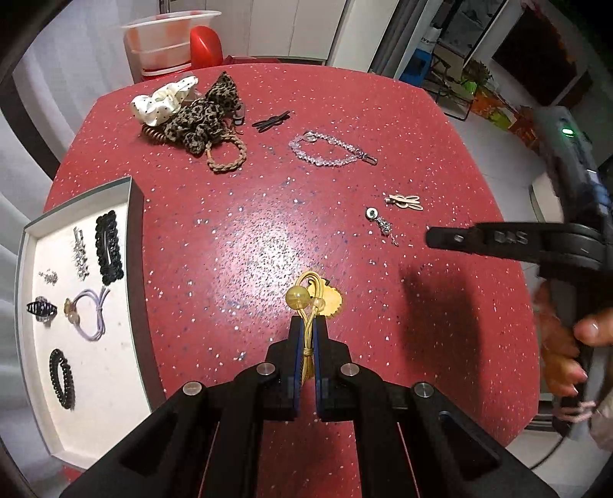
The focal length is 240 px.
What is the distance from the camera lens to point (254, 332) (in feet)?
0.618

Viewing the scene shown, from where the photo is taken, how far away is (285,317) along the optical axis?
0.197 m

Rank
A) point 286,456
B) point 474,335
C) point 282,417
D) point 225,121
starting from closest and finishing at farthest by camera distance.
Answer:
point 282,417 < point 286,456 < point 474,335 < point 225,121

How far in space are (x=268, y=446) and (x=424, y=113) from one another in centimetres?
57.9

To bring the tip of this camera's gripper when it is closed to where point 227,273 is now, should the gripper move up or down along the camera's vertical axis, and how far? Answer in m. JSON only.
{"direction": "up", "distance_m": 0.024}

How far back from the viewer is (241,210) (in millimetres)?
222

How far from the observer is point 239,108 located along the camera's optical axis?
0.247 m

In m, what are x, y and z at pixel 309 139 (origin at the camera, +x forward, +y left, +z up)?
(0.269, -0.002, 0.153)

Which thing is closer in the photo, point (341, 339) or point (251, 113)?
point (341, 339)

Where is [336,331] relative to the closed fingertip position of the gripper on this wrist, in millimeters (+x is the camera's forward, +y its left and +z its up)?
(70, -25, -28)

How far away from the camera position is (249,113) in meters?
0.272

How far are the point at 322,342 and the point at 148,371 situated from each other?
0.150 meters

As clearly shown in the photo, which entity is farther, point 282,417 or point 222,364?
point 222,364

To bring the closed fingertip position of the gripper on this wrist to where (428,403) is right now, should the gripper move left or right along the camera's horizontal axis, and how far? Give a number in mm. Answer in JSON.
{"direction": "right", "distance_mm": 38}

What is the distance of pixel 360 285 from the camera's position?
219 mm

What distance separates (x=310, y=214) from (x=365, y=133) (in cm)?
17.0

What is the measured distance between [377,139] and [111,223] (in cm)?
35.4

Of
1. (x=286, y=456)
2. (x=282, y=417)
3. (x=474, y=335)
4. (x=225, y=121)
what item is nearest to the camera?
(x=282, y=417)

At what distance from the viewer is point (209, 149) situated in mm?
232

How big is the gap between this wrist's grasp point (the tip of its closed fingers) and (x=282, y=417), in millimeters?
67

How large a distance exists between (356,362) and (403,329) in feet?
0.191

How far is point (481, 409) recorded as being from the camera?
0.641 feet

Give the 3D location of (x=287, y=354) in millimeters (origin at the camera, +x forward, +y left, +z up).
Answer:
(88, 8, -37)

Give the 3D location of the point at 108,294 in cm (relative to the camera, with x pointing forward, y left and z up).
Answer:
(16.4, 19.2, -3.3)

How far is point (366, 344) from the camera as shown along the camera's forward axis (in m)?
0.202

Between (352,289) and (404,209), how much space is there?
124 millimetres
